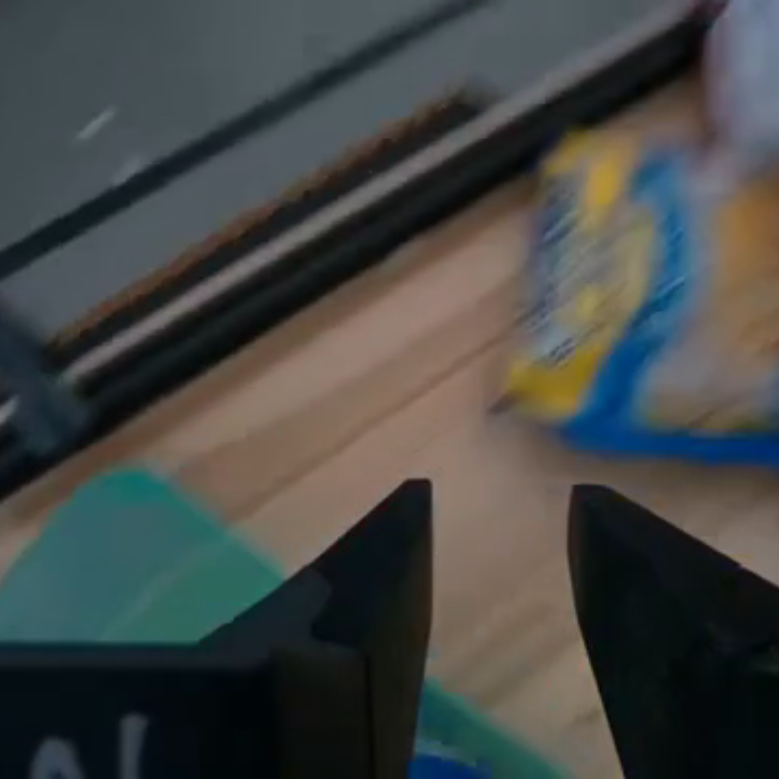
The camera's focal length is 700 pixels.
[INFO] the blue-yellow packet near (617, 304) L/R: Right
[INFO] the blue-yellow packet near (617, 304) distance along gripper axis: 17.2 cm
